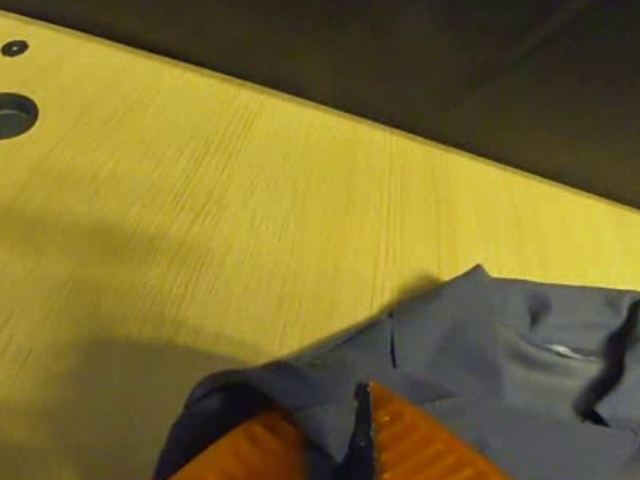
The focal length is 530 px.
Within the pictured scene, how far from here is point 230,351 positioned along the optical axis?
0.878 ft

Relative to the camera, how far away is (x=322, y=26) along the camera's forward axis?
0.324 metres

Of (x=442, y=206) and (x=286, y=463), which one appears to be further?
(x=442, y=206)

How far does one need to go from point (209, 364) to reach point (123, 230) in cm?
10.7

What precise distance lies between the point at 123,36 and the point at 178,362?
0.305 meters

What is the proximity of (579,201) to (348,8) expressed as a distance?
0.301m

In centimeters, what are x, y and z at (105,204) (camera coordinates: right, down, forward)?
(-13.4, -2.2, 30.5)

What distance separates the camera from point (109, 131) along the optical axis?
34.3 centimetres

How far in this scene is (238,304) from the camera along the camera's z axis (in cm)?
28.9

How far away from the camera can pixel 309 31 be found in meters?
0.332

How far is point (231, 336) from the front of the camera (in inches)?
10.82

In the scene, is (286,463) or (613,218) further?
(613,218)

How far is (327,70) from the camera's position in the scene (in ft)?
1.206

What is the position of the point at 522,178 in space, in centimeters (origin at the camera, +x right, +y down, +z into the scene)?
(18.4, -5.9, 44.2)

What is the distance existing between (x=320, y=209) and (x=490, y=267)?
0.134m

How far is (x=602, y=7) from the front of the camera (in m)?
0.255

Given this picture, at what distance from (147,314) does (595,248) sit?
36.8 centimetres

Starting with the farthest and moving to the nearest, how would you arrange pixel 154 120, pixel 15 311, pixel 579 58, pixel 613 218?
pixel 613 218, pixel 154 120, pixel 579 58, pixel 15 311

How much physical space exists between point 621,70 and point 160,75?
0.359 m

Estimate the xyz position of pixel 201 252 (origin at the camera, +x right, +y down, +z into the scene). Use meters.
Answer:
(-0.071, 0.010, 0.305)

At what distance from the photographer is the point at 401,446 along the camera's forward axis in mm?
110

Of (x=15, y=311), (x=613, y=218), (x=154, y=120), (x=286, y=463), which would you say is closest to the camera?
(x=286, y=463)

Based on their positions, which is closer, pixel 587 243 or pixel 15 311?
pixel 15 311
